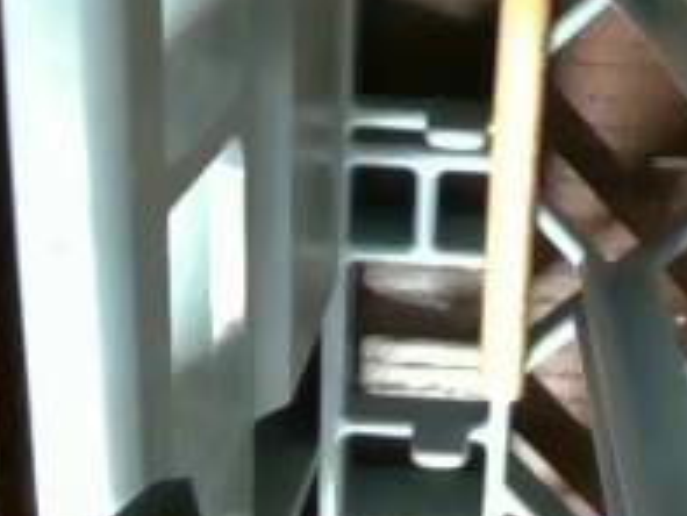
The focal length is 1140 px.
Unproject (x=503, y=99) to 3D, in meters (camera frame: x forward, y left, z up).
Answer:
(0.148, -0.021, 0.021)

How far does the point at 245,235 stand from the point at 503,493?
84 mm

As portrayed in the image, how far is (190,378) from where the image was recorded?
0.391 feet

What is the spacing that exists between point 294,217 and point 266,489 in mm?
50

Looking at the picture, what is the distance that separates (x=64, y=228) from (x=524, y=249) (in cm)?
8.9

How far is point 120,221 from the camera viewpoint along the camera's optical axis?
0.302ft

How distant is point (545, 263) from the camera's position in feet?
0.626

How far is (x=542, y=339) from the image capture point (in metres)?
0.193

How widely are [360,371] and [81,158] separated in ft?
0.395

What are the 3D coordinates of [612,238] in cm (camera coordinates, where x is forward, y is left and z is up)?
(18.8, -4.6, 0.3)

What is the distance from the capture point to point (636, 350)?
5.85 inches

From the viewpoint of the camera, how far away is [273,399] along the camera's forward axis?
145 mm

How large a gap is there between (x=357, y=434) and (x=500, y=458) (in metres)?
0.027

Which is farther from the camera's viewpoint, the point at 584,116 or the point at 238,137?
the point at 584,116

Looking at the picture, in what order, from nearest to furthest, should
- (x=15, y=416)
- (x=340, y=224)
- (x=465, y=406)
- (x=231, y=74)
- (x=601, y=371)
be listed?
(x=231, y=74) < (x=601, y=371) < (x=340, y=224) < (x=465, y=406) < (x=15, y=416)

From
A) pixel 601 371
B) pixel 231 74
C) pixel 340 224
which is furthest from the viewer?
pixel 340 224

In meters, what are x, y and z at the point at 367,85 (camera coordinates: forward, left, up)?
(0.185, -0.004, 0.028)

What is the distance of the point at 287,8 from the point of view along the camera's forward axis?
0.423 feet

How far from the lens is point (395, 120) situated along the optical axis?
0.557 ft

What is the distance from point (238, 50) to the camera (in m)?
0.119

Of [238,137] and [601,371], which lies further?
[601,371]

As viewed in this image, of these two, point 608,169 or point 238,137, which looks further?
point 608,169
